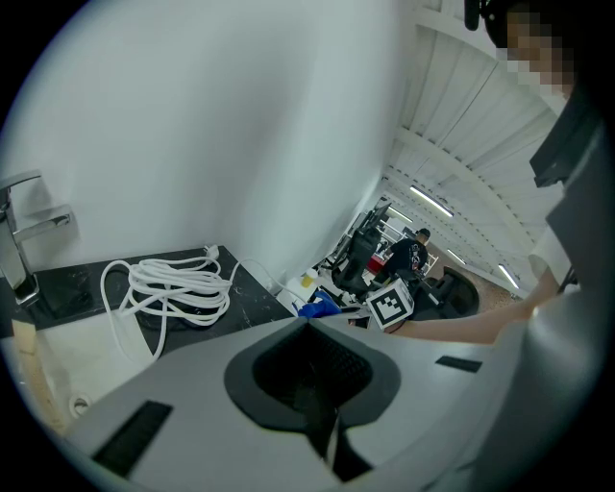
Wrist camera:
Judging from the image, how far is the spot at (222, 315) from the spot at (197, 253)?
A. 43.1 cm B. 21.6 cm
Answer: B
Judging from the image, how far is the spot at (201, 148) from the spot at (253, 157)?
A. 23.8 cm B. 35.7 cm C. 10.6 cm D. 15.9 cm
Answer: D
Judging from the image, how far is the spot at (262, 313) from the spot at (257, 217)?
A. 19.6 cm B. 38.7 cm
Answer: B
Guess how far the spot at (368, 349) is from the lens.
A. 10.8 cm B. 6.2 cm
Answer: B
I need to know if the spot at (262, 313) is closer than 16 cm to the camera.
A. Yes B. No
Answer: B
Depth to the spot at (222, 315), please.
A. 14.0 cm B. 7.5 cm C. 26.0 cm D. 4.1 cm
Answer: C
